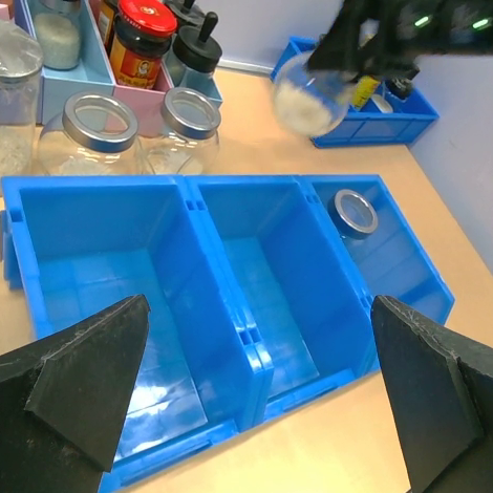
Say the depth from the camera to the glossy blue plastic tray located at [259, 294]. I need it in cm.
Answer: I'd estimate 50.7 cm.
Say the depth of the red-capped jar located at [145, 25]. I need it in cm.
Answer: I'd estimate 44.6 cm.
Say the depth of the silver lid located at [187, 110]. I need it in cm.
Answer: I'd estimate 46.0 cm.
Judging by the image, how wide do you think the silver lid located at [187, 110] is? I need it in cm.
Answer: roughly 6.5 cm
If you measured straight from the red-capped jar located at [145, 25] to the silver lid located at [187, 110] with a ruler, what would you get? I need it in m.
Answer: It comes to 0.100 m.
